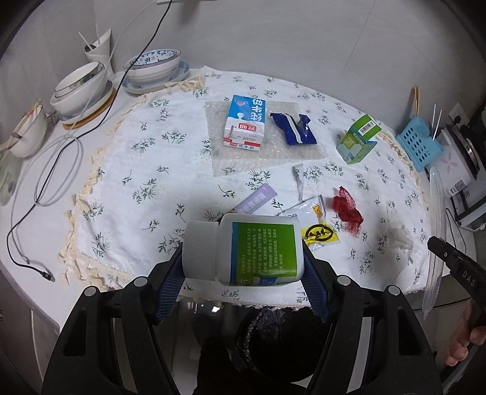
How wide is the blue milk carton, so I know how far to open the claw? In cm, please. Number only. 6.4
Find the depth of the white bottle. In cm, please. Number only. 9.3
